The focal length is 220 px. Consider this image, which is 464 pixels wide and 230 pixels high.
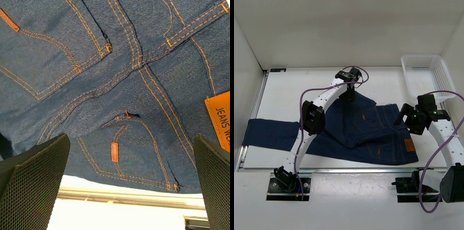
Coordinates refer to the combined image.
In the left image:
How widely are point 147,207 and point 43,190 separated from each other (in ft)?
0.879

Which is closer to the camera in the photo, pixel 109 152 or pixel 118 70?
pixel 118 70

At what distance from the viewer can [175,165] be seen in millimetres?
268

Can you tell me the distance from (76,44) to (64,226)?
40.2cm

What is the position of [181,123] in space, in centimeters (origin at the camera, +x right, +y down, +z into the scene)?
(7.5, 1.0, 24.0)

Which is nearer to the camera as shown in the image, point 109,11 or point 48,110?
point 109,11

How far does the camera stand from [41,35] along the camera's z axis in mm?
284

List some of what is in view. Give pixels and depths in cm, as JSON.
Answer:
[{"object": "back pockets", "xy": [44, 48], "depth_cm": 29.1}, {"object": "metal rail", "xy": [128, 196], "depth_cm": 36.1}]

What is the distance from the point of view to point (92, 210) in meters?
0.414

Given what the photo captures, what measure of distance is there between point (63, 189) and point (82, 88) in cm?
24.5

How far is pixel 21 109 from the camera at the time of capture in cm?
32.9

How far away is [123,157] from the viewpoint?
31.1cm

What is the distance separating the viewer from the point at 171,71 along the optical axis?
226mm

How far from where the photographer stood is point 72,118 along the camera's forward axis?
0.284m

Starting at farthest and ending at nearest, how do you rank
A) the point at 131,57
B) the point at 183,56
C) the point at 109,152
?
the point at 109,152 → the point at 131,57 → the point at 183,56

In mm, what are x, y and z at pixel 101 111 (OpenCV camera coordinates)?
(-15, -4, 269)

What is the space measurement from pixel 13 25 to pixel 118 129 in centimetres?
18.8

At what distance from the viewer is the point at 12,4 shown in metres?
0.280
